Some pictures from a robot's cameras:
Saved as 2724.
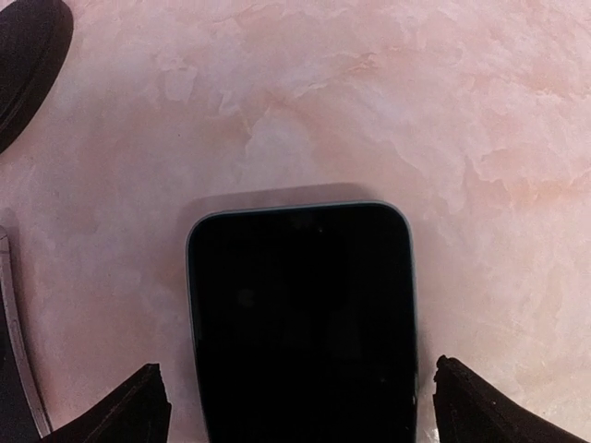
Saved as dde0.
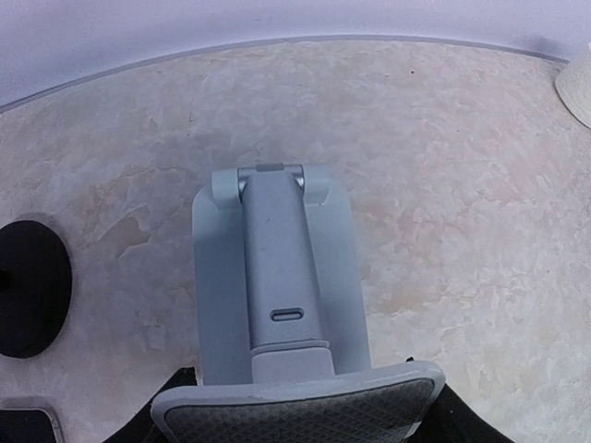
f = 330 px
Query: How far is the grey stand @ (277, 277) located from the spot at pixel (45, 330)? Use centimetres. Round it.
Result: The vector from the grey stand @ (277, 277) to the spot at pixel (45, 330) has a length of 21 centimeters.
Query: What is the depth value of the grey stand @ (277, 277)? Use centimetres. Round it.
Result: The z-distance from the camera to the grey stand @ (277, 277) is 9 centimeters.
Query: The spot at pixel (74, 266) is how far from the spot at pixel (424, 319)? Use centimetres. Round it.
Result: The distance of the spot at pixel (424, 319) from the spot at pixel (74, 266) is about 26 centimeters.
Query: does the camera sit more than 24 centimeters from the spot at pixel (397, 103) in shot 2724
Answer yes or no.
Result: No
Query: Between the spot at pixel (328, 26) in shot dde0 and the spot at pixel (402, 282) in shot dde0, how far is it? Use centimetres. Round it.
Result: The spot at pixel (402, 282) in shot dde0 and the spot at pixel (328, 26) in shot dde0 sit about 30 centimeters from each other.
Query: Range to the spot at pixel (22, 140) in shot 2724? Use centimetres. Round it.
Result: The spot at pixel (22, 140) in shot 2724 lies at roughly 12 centimeters from the camera.
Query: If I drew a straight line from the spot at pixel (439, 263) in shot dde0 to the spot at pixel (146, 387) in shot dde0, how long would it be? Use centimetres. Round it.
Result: Taking depth into account, the spot at pixel (439, 263) in shot dde0 and the spot at pixel (146, 387) in shot dde0 are 22 centimeters apart.
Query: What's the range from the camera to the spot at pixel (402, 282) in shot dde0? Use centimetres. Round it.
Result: From where the picture was taken, the spot at pixel (402, 282) in shot dde0 is about 22 centimeters away.
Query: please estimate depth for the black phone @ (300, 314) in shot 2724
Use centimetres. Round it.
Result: The black phone @ (300, 314) in shot 2724 is at a depth of 10 centimeters.
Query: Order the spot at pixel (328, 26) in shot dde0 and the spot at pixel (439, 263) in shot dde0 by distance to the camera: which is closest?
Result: The spot at pixel (328, 26) in shot dde0 and the spot at pixel (439, 263) in shot dde0 differ in depth, and the closer of them is the spot at pixel (439, 263) in shot dde0.
